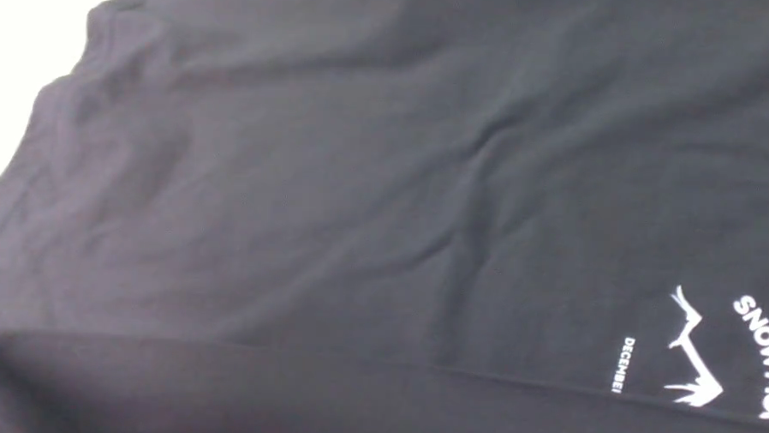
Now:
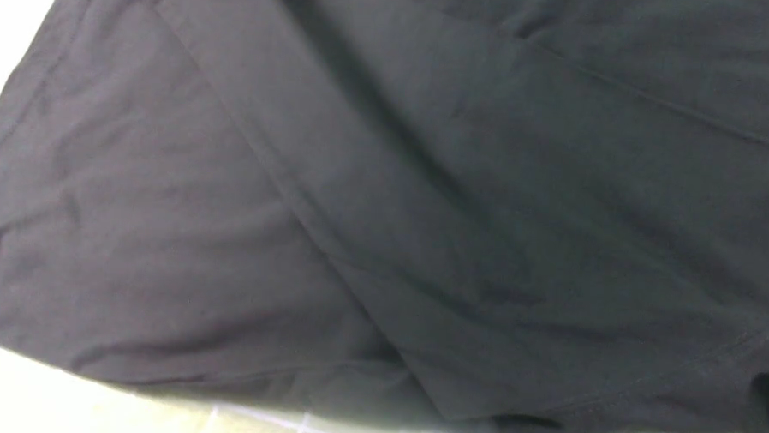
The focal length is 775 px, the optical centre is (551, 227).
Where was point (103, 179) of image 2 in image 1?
[78, 294]
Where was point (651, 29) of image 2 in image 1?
[609, 126]
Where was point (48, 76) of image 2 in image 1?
[24, 194]
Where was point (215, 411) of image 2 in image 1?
out of view
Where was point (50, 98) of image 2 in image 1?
[26, 215]
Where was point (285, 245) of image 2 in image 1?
[260, 353]
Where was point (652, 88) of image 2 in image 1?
[613, 183]
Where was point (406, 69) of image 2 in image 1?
[376, 174]
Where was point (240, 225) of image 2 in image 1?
[214, 334]
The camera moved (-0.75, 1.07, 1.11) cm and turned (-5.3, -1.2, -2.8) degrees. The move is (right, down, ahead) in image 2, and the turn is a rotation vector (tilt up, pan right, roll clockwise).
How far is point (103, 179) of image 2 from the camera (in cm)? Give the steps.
Match in image 1: (78, 294)
Lens distortion: small
With the camera's turn undone = (78, 294) rotated by (5.3, 1.2, 2.8) degrees = (100, 199)
Disparity in y = 199 - 179 = 20 px
Pixels from centre = 199 - 227 = -28 px
Depth = (focal length · move down - pixels from centre · move ahead) / disparity = (775 · 1.07 - (-28) · 1.11) / 20 = (829.25 - (-31.08)) / 20 = 860.33 / 20 = 43.0 cm
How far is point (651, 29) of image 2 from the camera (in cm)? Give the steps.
Match in image 1: (609, 126)
Lens distortion: small
With the camera's turn undone = (609, 126) rotated by (5.3, 1.2, 2.8) degrees = (633, 55)
Disparity in y = 55 - 29 = 26 px
Pixels from centre = 55 - 227 = -172 px
Depth = (focal length · move down - pixels from centre · move ahead) / disparity = (775 · 1.07 - (-172) · 1.11) / 26 = (829.25 - (-190.92)) / 26 = 1020.17 / 26 = 39.2 cm
